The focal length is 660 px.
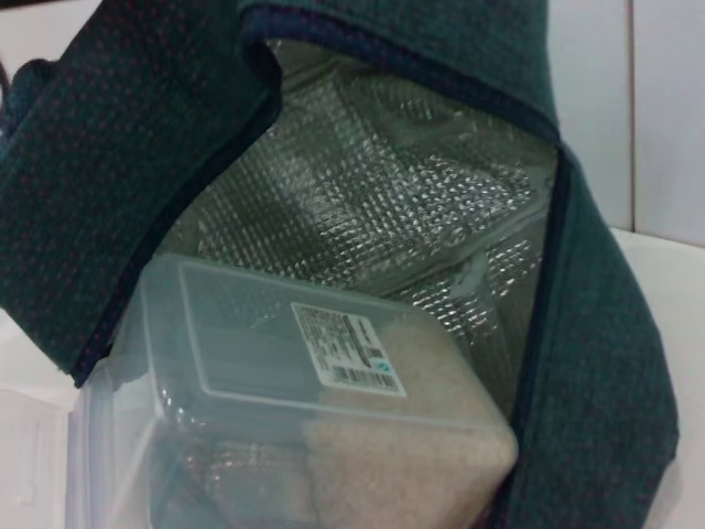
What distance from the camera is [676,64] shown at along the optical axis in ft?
0.947

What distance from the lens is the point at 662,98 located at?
0.984ft

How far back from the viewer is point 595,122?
0.326 meters

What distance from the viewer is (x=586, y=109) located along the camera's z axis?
1.070ft

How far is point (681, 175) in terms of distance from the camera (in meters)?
0.312

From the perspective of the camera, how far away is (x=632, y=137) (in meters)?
0.320

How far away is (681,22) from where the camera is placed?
0.279 meters
